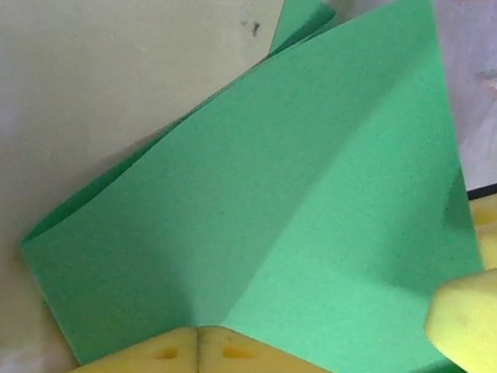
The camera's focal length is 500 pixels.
- the paper located at x=295, y=217 left/right from fingers: 2.0 cm to the right
- Up/down to aim the fingers at the paper located at x=295, y=217 (camera frame): up
- the paper located at x=295, y=217 observed depth: 10.4 cm
